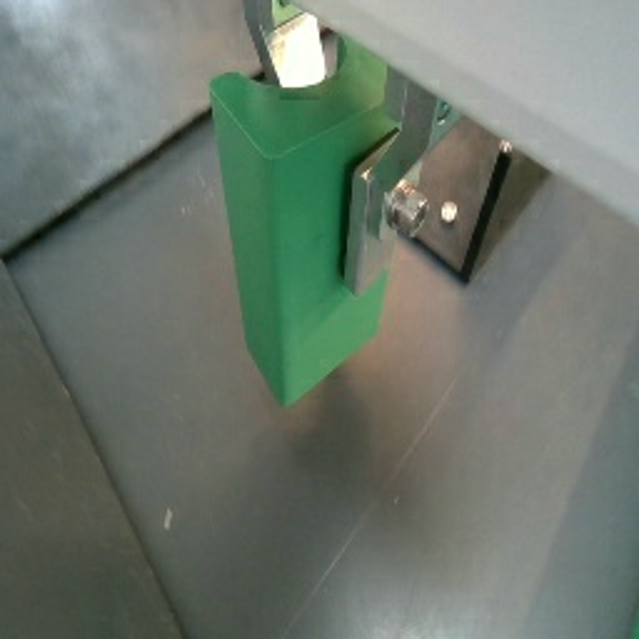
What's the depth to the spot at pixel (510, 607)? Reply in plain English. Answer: Roughly 0.169 metres.
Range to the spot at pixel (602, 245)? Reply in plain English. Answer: Approximately 0.259 metres.
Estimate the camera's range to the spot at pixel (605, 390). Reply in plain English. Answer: Roughly 0.213 metres from the viewpoint.
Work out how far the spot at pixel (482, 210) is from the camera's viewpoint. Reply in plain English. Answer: Its depth is about 0.211 metres.
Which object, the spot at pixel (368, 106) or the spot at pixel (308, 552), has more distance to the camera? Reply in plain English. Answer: The spot at pixel (308, 552) is further.
